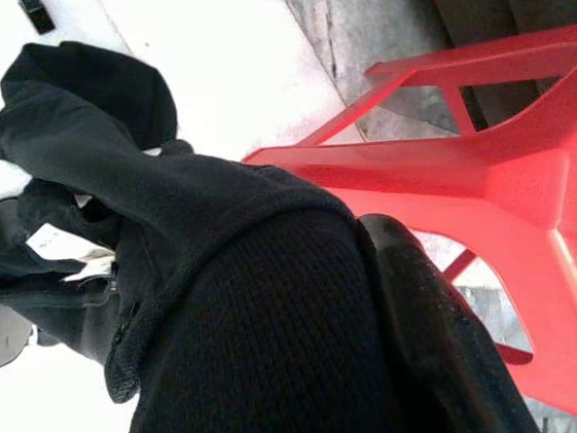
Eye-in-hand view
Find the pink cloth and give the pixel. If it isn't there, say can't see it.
can't see it
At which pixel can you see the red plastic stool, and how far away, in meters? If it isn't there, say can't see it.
(487, 170), 0.311 meters
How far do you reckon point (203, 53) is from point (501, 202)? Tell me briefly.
About 0.476 meters apart.
